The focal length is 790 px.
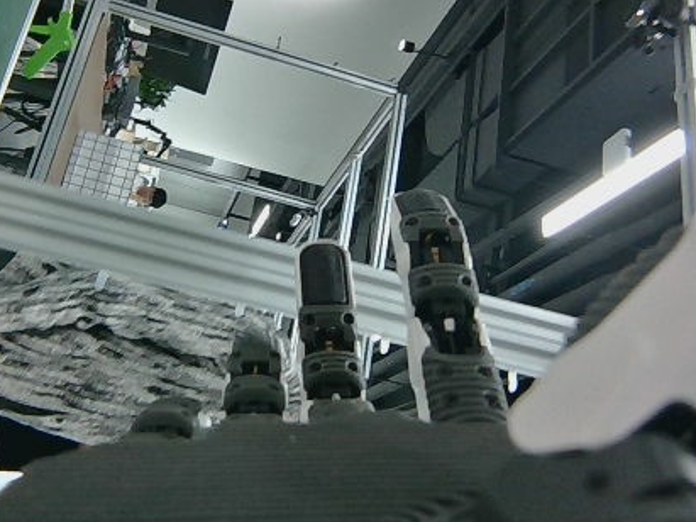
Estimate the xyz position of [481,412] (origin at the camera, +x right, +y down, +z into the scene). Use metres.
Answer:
(0.029, 0.033, 0.177)

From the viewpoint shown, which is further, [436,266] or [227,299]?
[227,299]

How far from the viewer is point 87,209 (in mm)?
678

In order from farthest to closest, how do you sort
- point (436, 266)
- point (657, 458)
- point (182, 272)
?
1. point (182, 272)
2. point (436, 266)
3. point (657, 458)

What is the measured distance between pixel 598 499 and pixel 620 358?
1.6 cm

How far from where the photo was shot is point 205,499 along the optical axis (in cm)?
9.4

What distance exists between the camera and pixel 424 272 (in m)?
0.20

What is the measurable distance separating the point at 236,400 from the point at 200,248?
491 millimetres

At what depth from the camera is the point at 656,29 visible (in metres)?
1.00

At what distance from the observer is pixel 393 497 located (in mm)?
94

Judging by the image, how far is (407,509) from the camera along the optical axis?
0.09 metres

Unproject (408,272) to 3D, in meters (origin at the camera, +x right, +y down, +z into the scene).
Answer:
(0.016, 0.003, 0.205)

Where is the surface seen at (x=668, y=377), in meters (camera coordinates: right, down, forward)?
(0.034, 0.012, 0.089)

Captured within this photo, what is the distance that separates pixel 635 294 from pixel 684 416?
1.6cm

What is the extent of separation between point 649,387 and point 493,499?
0.068ft

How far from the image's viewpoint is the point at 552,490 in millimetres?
87

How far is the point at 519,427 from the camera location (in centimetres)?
9.2

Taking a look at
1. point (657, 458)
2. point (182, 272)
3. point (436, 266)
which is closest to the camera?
point (657, 458)

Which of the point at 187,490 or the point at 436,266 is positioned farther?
the point at 436,266

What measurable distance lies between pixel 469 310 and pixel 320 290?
0.184 ft

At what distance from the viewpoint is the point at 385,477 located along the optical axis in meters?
0.10
